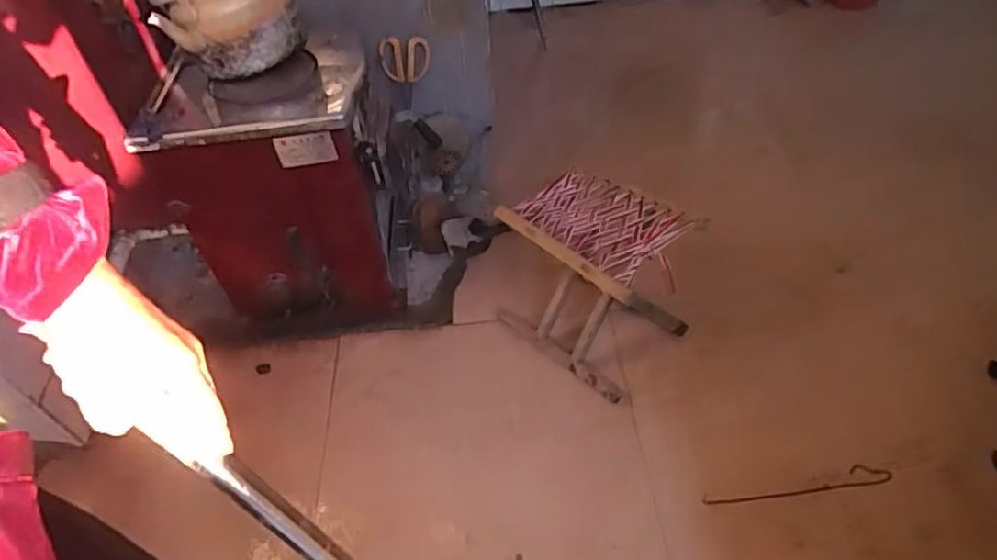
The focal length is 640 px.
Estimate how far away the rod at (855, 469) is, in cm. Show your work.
Opposite edges: (701, 499), (893, 473)
Actual size ≈ 34.1 cm
Apparent size = sqrt((893 - 701)^2 + (499 - 473)^2) = 194 px
Distance = focal length * actual size / apparent size = 640 * 34.1 / 194 = 112.5 cm
